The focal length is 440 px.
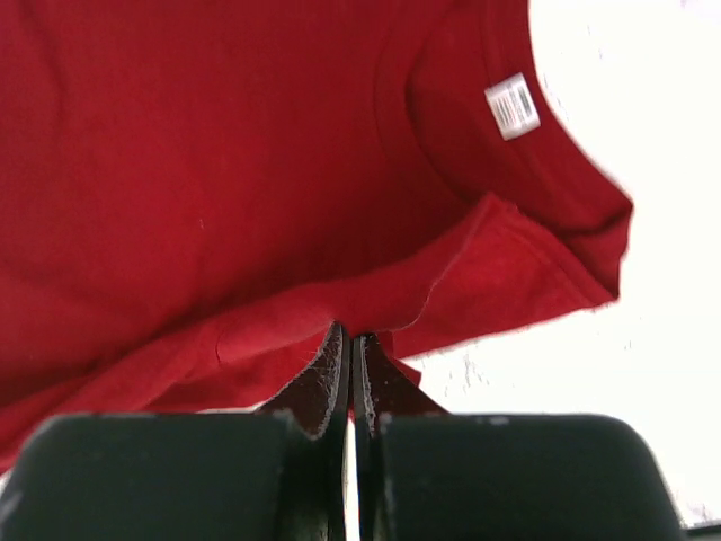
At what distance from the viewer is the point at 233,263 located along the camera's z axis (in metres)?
0.311

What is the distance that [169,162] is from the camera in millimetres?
292

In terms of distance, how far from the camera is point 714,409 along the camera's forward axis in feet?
0.946

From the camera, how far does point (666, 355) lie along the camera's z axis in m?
0.280

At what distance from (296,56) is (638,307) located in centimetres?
25.5

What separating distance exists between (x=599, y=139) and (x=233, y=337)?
25.6cm

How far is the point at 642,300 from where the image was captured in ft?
0.881

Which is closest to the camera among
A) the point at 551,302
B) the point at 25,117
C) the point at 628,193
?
the point at 628,193

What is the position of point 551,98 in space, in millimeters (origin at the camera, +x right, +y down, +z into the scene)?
(104, -93, 235)

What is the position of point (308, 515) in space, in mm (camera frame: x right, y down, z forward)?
(-6, 29, 52)

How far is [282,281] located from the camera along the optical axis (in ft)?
1.010

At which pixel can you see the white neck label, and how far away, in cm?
(513, 106), 23.9 cm

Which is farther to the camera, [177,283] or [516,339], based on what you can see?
[177,283]

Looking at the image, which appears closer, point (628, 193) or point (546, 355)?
point (628, 193)

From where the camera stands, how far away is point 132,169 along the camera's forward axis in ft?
0.987

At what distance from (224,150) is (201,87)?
0.039 m

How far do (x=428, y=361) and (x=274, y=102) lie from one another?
0.200 metres

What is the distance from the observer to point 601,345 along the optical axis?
28.5cm
